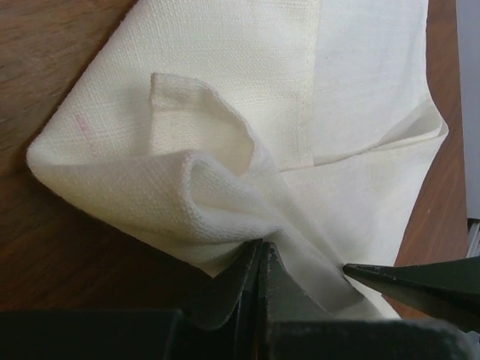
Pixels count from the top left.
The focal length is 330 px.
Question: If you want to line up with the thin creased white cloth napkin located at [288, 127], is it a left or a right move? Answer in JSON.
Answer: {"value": "right"}

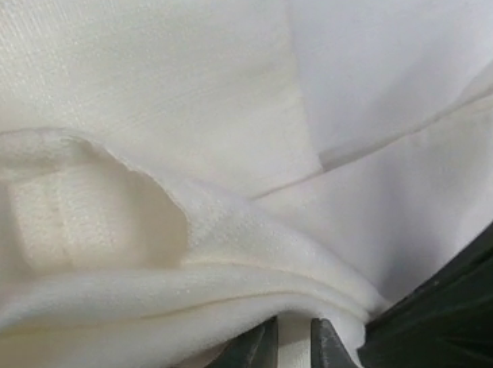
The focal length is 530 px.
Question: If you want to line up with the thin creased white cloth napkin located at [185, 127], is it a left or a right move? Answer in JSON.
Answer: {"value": "left"}

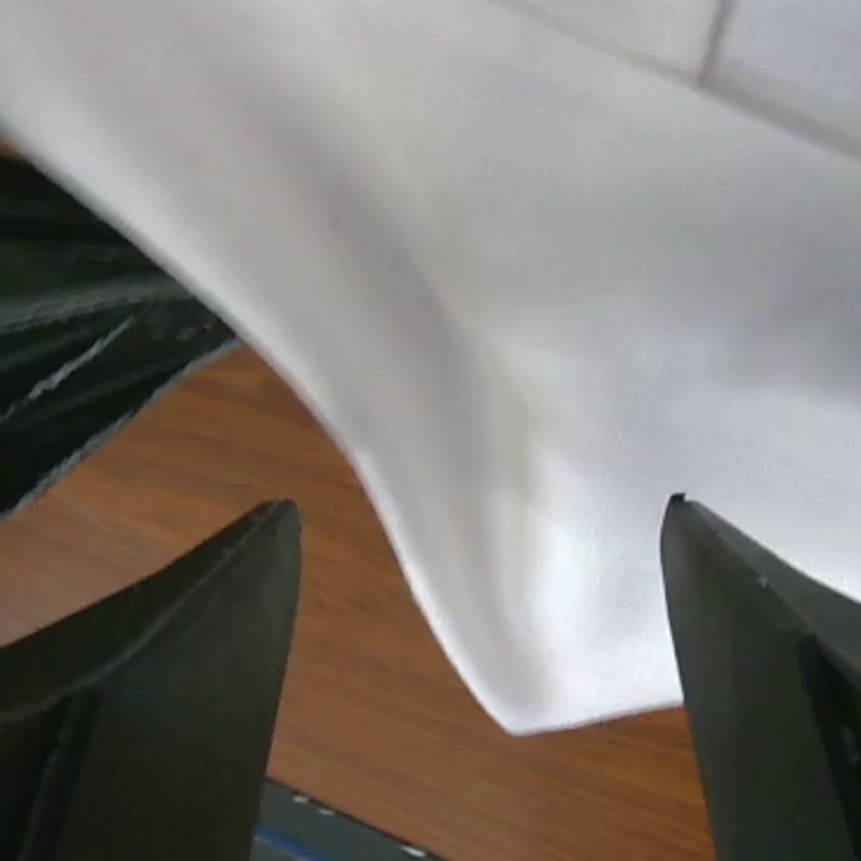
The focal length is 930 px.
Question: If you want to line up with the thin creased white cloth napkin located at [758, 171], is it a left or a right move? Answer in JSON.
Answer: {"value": "right"}

